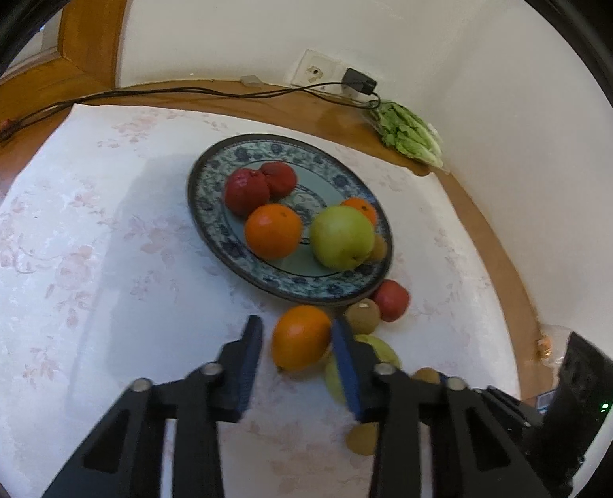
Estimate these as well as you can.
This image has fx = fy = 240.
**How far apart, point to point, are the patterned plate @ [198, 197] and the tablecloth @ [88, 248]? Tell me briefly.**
Around 0.09 metres, point to point.

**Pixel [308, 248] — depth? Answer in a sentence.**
That's 0.18 metres.

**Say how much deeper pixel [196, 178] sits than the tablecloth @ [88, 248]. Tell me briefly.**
Estimated 0.05 metres.

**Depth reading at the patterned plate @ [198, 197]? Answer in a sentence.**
I'd estimate 0.15 metres.

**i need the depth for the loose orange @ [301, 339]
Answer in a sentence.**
I'd say 0.11 metres.

